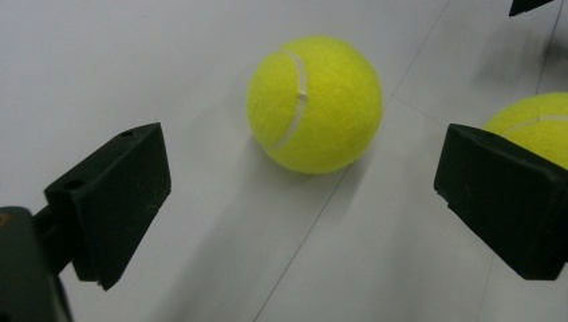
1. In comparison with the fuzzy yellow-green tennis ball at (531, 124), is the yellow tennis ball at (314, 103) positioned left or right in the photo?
left
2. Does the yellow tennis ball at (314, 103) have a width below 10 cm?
yes
